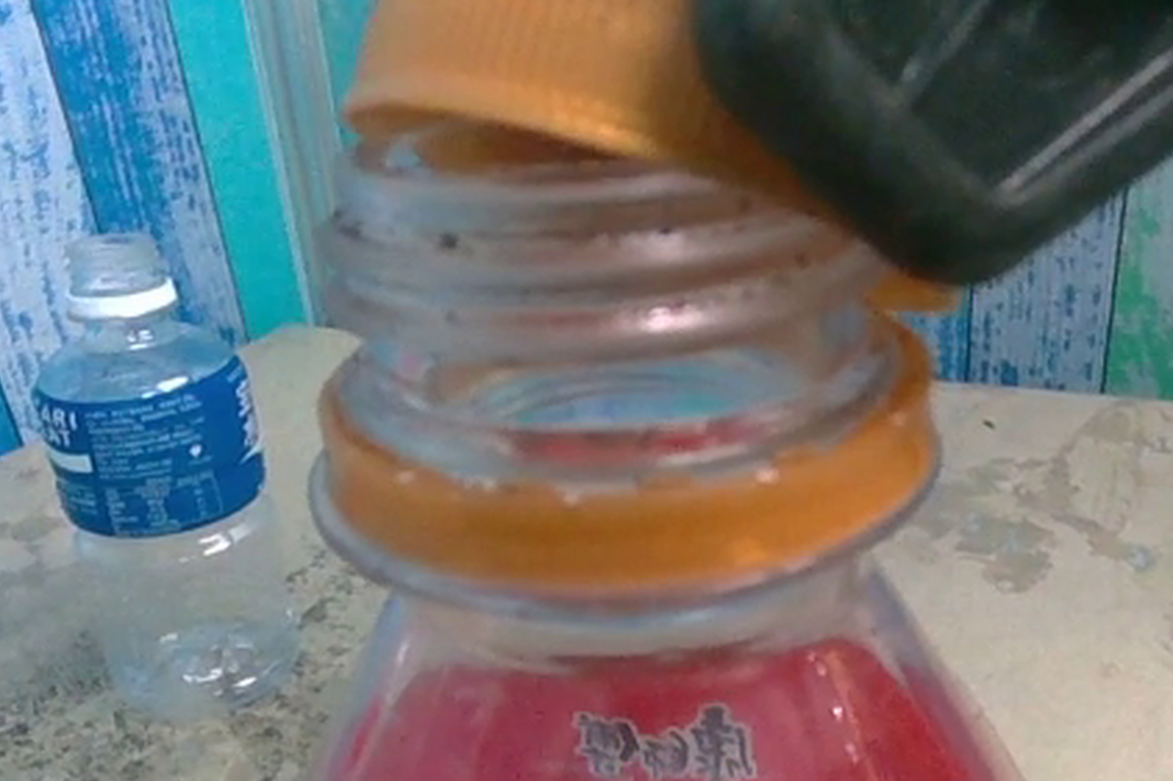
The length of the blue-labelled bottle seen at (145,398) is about 16 centimetres.
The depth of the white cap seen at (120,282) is 33 centimetres.
